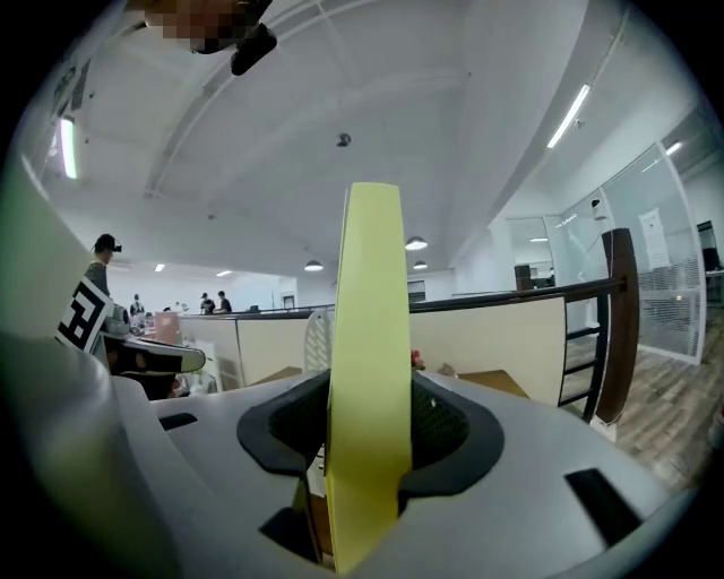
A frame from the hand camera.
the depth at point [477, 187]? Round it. 2.2 m
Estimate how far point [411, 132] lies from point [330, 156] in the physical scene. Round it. 1.4 m
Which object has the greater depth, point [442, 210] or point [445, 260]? point [445, 260]
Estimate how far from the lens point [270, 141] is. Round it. 1.9 m
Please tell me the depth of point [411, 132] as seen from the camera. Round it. 2.0 m
